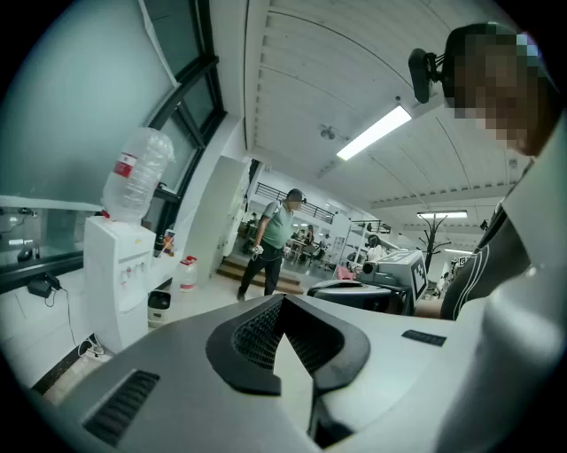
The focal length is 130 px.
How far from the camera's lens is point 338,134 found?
6.131 ft

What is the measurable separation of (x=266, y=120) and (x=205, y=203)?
6.174ft

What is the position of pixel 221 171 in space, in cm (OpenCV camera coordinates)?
(-85.2, -77.7, 167.9)

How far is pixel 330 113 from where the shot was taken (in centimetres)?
154.2

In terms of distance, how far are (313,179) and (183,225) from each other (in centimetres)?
319.1

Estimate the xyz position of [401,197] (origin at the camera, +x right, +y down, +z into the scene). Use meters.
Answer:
(3.176, -0.784, 2.823)

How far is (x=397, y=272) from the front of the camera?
0.141 m

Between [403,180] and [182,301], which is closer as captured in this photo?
[182,301]

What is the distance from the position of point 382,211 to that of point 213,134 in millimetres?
4980

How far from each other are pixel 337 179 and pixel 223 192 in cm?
291.9

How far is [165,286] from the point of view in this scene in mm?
1199

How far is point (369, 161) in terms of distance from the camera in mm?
2201

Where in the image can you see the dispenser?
[120,274]

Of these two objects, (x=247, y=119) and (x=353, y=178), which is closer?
(x=247, y=119)

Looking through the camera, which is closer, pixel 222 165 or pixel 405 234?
pixel 222 165

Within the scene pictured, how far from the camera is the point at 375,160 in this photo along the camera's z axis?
211.2 cm

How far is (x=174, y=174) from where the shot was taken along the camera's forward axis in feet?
4.372

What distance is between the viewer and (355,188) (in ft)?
11.354
